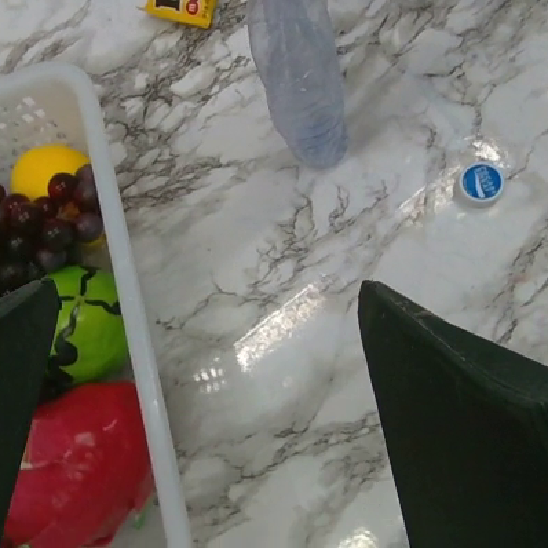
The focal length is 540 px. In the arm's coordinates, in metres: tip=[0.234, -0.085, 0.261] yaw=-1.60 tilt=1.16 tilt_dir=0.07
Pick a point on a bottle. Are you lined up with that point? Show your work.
Bottle: at (289, 24)
Spot straight below the gripper: (299, 342)
Error right in the picture ≈ 0.019 m
Error up in the picture ≈ 0.136 m
Picture right, in the arm's axes = (cos(yaw), sin(yaw)) = (cos(-1.60), sin(-1.60)) = (-0.029, -1.000)
Picture up, in the arm's axes = (-sin(yaw), cos(yaw)) = (1.000, -0.029)
Move = error right * picture right + error up * picture up = 0.019 * (-0.029, -1.000) + 0.136 * (1.000, -0.029) = (0.135, -0.023) m
Goal = tip + move = (0.234, -0.085) + (0.135, -0.023) = (0.369, -0.108) m
Length of the move = sqrt(0.135^2 + (-0.023)^2) = 0.137 m
Lined up (within 0.02 m)? 0.137 >= 0.02, so no
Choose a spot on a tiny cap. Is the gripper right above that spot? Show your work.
Tiny cap: at (479, 182)
Spot straight below the gripper: (299, 342)
Error right in the picture ≈ 0.128 m
Error up in the picture ≈ 0.103 m
Picture right, in the arm's axes = (cos(yaw), sin(yaw)) = (cos(-1.60), sin(-1.60)) = (-0.029, -1.000)
Picture up, in the arm's axes = (-sin(yaw), cos(yaw)) = (1.000, -0.029)
Move = error right * picture right + error up * picture up = 0.128 * (-0.029, -1.000) + 0.103 * (1.000, -0.029) = (0.099, -0.131) m
Goal = tip + move = (0.234, -0.085) + (0.099, -0.131) = (0.333, -0.216) m
Length of the move = sqrt(0.099^2 + (-0.131)^2) = 0.164 m
Lined up (within 0.02 m)? 0.164 >= 0.02, so no
